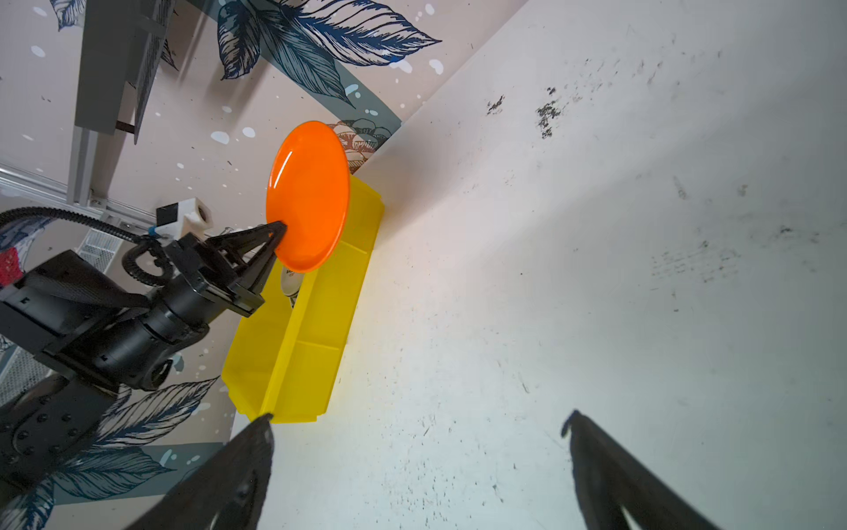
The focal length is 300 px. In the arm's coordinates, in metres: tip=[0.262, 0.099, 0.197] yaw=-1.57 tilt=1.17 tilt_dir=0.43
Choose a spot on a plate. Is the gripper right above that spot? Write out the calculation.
Plate: pixel (309, 197)
Spot straight below the gripper: (607, 441)
Offset right in the image ≈ -0.200 m
Offset up in the image ≈ 0.224 m
Image right, in the arm's axes = (cos(yaw), sin(yaw)) = (cos(-1.57), sin(-1.57)) = (0.001, -1.000)
Image up, in the arm's axes = (-sin(yaw), cos(yaw)) = (1.000, 0.001)
Move = offset right × image right + offset up × image up = -0.200 × (0.001, -1.000) + 0.224 × (1.000, 0.001) = (0.224, 0.200) m
Goal = tip + move = (0.262, 0.099) + (0.224, 0.200) = (0.486, 0.299) m
Length of the move = √(0.224² + 0.200²) = 0.300 m
Lined up (within 0.02 m)? 0.300 ≥ 0.02, so no
